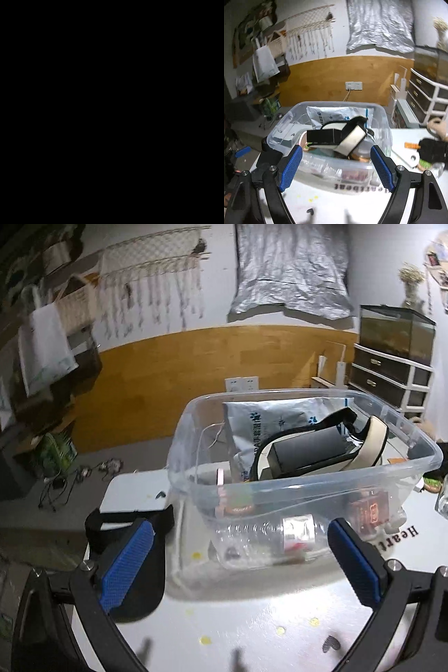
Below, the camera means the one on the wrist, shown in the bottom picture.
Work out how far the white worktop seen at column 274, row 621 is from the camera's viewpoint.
0.226 m
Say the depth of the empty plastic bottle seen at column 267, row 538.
0.279 m
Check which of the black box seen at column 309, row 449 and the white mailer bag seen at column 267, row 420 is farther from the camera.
the white mailer bag
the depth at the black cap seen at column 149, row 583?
0.277 m
